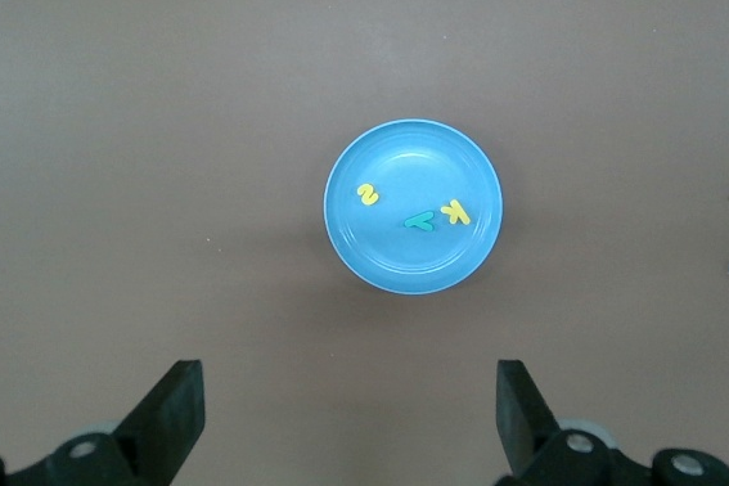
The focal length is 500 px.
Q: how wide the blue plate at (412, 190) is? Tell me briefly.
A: Approximately 19.7 centimeters.
